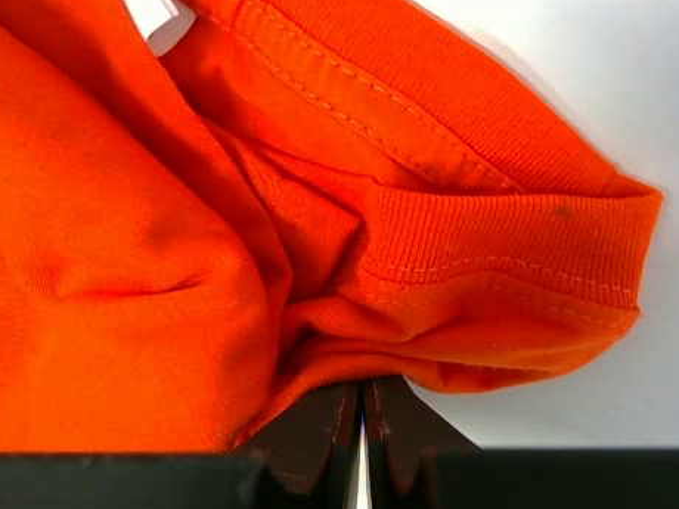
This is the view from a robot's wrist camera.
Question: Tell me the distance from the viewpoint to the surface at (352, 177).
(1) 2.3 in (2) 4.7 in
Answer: 2

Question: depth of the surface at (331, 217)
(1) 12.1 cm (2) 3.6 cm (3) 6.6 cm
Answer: 1

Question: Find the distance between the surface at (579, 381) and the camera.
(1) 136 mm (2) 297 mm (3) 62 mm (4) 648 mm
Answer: 1

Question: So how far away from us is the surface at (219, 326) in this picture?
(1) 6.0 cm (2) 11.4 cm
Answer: 2

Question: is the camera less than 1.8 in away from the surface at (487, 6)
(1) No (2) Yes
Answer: 1

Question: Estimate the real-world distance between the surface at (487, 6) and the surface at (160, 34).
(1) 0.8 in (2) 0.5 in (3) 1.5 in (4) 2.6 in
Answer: 4

